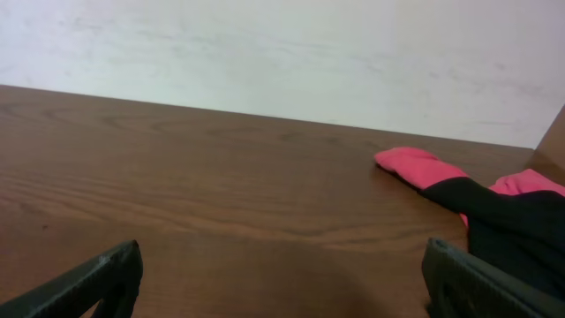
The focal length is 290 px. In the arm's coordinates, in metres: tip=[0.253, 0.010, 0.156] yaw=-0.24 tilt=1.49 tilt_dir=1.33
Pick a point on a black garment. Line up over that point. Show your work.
Black garment: pixel (516, 222)
Going straight down, the gripper lands: below the picture
Error right in the picture: about 0.311 m
Error up in the picture: about 0.211 m
Picture right, in the arm's axes = (cos(yaw), sin(yaw)) = (cos(-0.24), sin(-0.24)) = (0.971, -0.238)
Picture up, in the arm's axes = (-sin(yaw), cos(yaw)) = (0.238, 0.971)
Move = error right * picture right + error up * picture up = 0.311 * (0.971, -0.238) + 0.211 * (0.238, 0.971) = (0.352, 0.131) m
New position = tip + move = (0.253, 0.010) + (0.352, 0.131) = (0.605, 0.141) m
Length of the move = sqrt(0.352^2 + 0.131^2) = 0.376 m
Lined up to begin with (within 0.02 m)? 0.376 >= 0.02, so no
